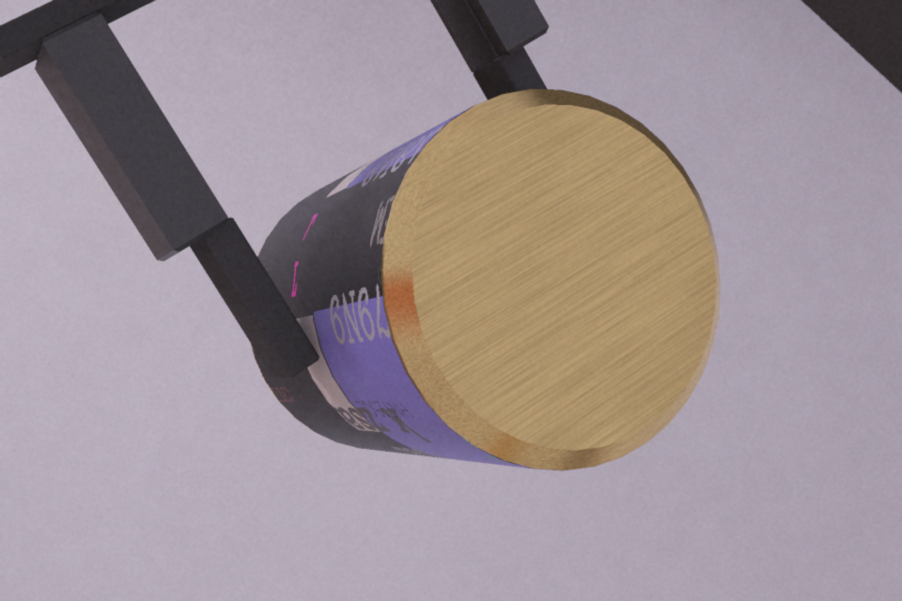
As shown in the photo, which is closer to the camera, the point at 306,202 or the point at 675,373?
the point at 675,373

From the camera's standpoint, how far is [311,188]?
2.170 feet

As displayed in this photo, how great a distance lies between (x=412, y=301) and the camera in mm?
211

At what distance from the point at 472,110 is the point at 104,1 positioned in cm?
8.0

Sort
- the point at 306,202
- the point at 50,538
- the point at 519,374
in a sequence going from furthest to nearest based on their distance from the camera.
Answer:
the point at 50,538 > the point at 306,202 > the point at 519,374

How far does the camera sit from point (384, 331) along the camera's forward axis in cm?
21.6

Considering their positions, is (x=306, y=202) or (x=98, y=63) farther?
(x=306, y=202)

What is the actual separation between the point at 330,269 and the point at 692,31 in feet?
1.669

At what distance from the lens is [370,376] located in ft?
0.761

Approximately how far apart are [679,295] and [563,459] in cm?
4.1

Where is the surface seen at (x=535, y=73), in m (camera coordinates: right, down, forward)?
(0.020, -0.054, 0.278)

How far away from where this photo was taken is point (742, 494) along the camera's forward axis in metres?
0.601

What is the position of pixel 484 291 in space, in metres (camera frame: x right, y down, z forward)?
(0.006, -0.002, 0.216)

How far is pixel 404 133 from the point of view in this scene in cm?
67.4

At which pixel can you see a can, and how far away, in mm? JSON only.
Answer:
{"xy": [502, 288], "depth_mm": 218}

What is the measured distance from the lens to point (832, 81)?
686 mm

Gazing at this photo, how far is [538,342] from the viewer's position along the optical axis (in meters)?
0.220

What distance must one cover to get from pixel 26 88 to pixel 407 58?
0.221 meters
